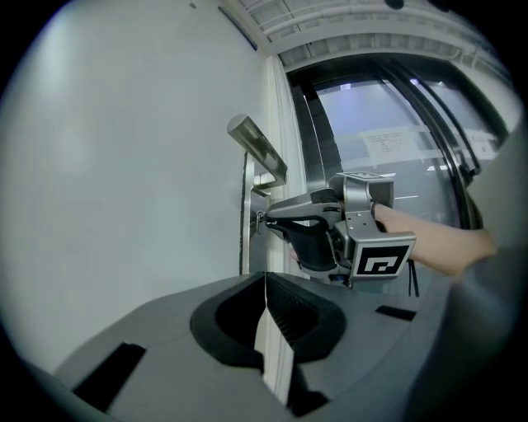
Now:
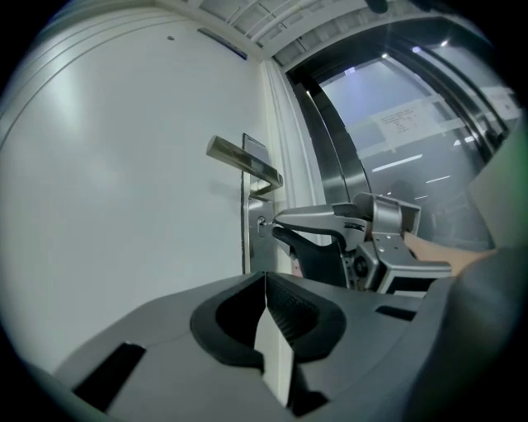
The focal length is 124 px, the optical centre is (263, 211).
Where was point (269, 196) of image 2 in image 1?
[268, 192]
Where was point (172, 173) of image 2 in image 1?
[172, 148]
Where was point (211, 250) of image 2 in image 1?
[210, 247]
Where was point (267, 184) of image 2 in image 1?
[271, 179]
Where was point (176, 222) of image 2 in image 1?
[172, 212]
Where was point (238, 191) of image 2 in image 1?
[239, 184]
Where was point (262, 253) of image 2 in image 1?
[259, 251]
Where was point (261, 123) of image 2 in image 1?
[262, 116]
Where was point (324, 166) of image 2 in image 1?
[310, 170]
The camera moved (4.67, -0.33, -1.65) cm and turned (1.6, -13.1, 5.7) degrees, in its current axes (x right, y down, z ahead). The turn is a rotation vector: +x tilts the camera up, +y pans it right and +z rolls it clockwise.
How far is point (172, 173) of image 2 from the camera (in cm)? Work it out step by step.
Match in image 1: (172, 148)
Lens distortion: too large to triangulate
Depth by eye ≈ 14.0 cm
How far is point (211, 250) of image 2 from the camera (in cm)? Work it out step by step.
Match in image 1: (210, 247)
Lens distortion: small
Corrected for the turn = (210, 247) rotated by (-1.6, 13.1, -5.7) degrees = (244, 252)
Shift in x = 244 − 211 = 33 px
Pixels from centre = 244 − 263 = -19 px
Depth = (focal length × move right − pixels from centre × move ahead) / shift = (124 × 4.67 − (-19) × (-1.65)) / 33 = (579.08 − 31.35) / 33 = 547.73 / 33 = 16.6 cm
